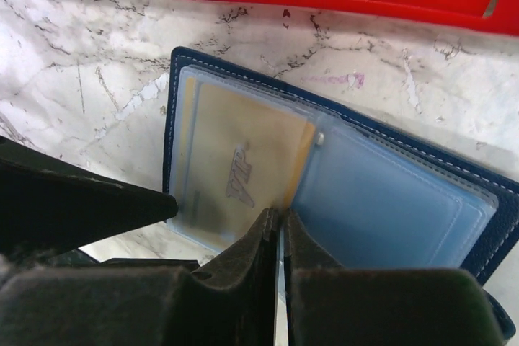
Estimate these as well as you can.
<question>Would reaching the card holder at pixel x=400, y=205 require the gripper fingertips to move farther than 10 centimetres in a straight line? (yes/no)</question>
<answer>no</answer>
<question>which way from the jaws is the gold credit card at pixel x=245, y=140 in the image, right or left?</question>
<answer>left</answer>
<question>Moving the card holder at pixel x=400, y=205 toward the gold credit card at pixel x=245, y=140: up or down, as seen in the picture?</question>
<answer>up</answer>
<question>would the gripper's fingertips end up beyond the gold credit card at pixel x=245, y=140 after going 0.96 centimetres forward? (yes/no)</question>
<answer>no</answer>
